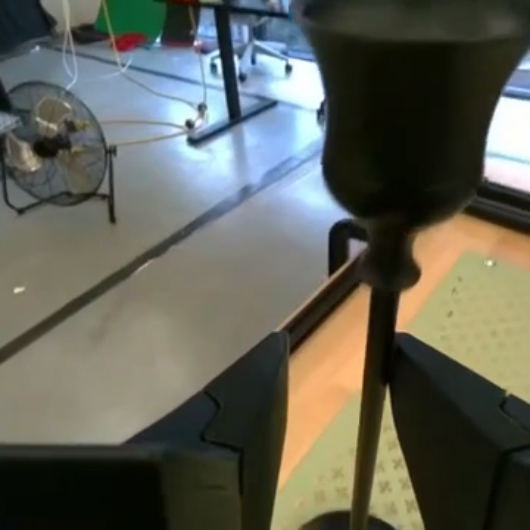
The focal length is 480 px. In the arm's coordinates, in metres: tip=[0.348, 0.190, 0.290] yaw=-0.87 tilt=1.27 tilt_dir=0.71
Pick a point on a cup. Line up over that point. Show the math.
Cup: pixel (408, 102)
Spot straight below the gripper: (337, 352)
Error right in the image ≈ 0.007 m
Error up in the image ≈ -0.010 m (as if seen from straight overhead; perspective puts the point's pixel above the landing spot)
Image right, in the arm's axes = (cos(yaw), sin(yaw)) = (cos(-0.87), sin(-0.87)) = (0.645, -0.764)
Image up, in the arm's axes = (-sin(yaw), cos(yaw)) = (0.764, 0.645)
Move = error right × image right + error up × image up = 0.007 × (0.645, -0.764) + (-0.010) × (0.764, 0.645) = (-0.003, -0.012) m
New position = tip + move = (0.348, 0.190) + (-0.003, -0.012) = (0.345, 0.178) m
Distance to move = √((-0.003)² + (-0.012)²) = 0.012 m
Lined up already (within 0.02 m)? 0.012 < 0.02, so yes
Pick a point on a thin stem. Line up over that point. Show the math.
Thin stem: pixel (374, 384)
Spot straight below the gripper: (337, 352)
Error right in the image ≈ 0.008 m
Error up in the image ≈ -0.009 m
Image right, in the arm's axes = (cos(yaw), sin(yaw)) = (cos(-0.87), sin(-0.87)) = (0.645, -0.764)
Image up, in the arm's axes = (-sin(yaw), cos(yaw)) = (0.764, 0.645)
Move = error right × image right + error up × image up = 0.008 × (0.645, -0.764) + (-0.009) × (0.764, 0.645) = (-0.002, -0.012) m
New position = tip + move = (0.348, 0.190) + (-0.002, -0.012) = (0.346, 0.178) m
Distance to move = √((-0.002)² + (-0.012)²) = 0.012 m
Lined up already (within 0.02 m)? 0.012 < 0.02, so yes
